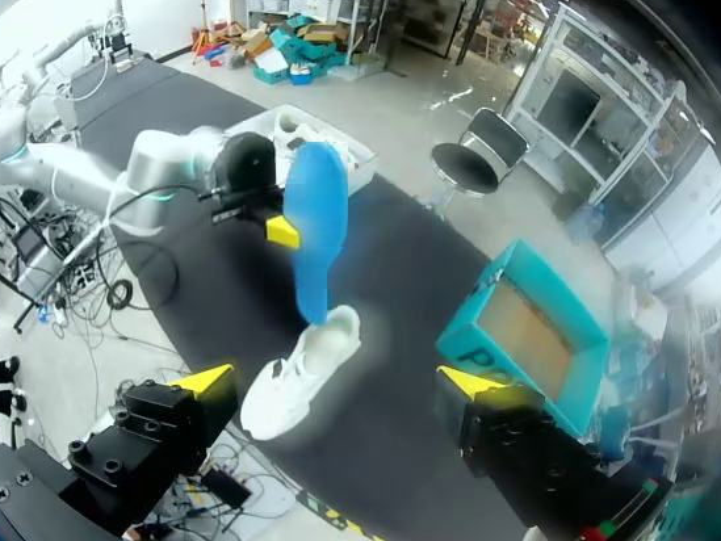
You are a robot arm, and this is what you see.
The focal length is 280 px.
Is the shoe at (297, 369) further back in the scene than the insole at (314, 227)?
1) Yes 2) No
1) Yes
